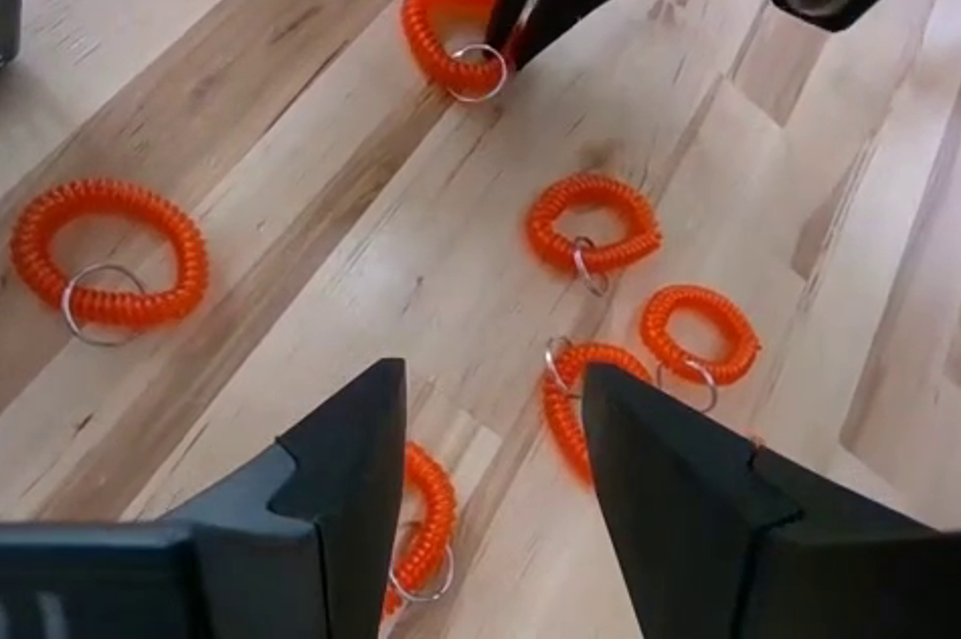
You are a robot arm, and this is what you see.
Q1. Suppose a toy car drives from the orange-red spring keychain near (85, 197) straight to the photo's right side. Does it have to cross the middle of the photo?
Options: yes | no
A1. yes

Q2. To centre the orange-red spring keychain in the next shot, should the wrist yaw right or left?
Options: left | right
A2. left

